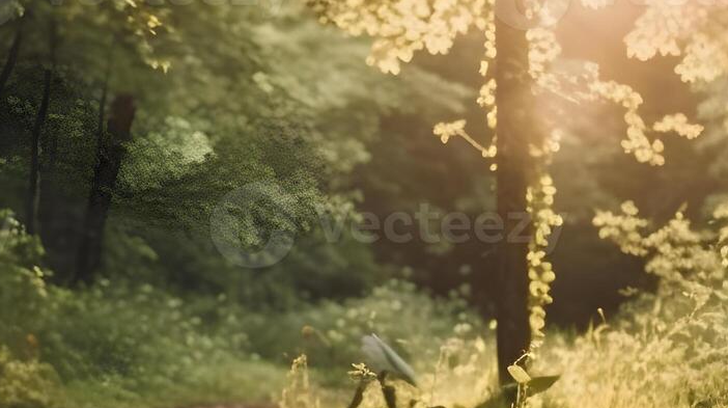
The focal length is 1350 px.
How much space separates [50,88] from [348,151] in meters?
12.0

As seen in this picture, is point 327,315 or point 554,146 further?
point 327,315

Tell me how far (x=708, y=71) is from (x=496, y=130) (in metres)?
6.79

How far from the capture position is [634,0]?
14142mm

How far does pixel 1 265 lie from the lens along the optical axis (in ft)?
55.6

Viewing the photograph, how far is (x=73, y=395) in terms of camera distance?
14969mm

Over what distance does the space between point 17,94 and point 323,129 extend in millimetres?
12836

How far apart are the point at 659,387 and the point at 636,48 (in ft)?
17.2

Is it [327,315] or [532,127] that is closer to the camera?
[532,127]

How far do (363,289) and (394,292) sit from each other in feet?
5.97

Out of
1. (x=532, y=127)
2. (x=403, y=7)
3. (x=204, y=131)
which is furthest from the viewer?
(x=204, y=131)

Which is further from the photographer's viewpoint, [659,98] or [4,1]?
[659,98]

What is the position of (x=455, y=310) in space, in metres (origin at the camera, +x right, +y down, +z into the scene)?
(1.77, 2.10, 26.83)

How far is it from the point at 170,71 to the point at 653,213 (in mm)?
9664

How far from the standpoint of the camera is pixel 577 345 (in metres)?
13.0

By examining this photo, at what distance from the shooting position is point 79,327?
1766 cm

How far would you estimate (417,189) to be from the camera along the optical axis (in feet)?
95.0

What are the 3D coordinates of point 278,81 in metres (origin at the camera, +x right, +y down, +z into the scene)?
(-1.36, -1.92, 21.37)

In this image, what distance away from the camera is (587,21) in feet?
88.3

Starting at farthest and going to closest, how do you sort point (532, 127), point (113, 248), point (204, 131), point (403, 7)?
point (113, 248), point (204, 131), point (403, 7), point (532, 127)

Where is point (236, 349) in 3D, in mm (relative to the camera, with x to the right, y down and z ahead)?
(-2084, 2384, 22071)

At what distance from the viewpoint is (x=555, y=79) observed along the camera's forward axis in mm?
11146

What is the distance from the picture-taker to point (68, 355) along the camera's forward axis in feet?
54.7
